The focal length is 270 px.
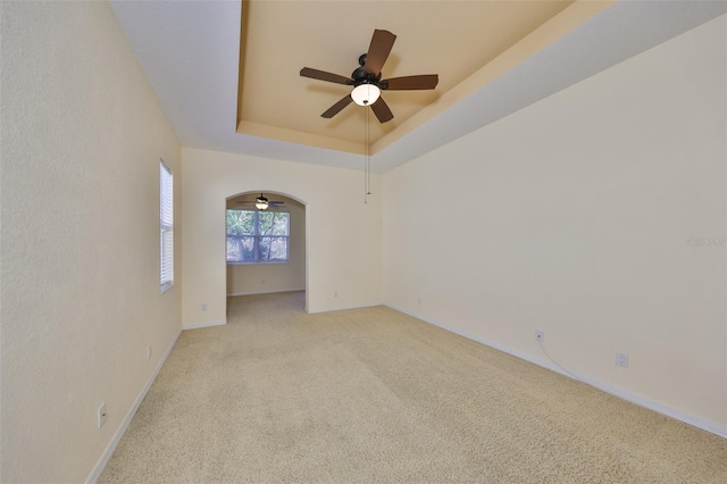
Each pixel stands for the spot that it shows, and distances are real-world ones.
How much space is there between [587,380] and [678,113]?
7.49ft

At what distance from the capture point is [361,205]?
5496 mm

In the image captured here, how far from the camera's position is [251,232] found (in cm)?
737

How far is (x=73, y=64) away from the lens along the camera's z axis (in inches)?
52.6

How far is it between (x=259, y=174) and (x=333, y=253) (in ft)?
6.30

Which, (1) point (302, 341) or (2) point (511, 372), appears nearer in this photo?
(2) point (511, 372)

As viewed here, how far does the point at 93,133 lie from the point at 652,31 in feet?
12.2

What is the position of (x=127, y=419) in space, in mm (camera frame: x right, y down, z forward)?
(-1661, 1253, 1914)

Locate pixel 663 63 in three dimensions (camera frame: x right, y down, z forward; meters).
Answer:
(2.28, -1.36, 2.06)

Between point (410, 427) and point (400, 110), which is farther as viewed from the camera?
point (400, 110)

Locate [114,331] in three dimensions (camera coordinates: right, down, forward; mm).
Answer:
(-1590, 569, 1731)

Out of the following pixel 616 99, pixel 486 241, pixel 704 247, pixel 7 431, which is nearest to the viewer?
pixel 7 431

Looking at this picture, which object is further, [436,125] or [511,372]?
[436,125]

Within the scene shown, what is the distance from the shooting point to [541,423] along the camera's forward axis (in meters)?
1.95

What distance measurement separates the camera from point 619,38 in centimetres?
200

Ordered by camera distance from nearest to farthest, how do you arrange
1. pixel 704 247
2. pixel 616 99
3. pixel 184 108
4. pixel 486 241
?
pixel 704 247 < pixel 616 99 < pixel 184 108 < pixel 486 241

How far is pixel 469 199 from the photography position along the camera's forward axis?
3705 millimetres

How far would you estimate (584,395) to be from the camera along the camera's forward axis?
7.51ft

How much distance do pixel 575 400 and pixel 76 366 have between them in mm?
3333

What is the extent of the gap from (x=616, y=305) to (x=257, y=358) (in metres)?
3.52

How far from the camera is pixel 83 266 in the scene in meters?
1.40

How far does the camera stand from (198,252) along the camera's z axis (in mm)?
4191

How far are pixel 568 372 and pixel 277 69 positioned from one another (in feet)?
13.3
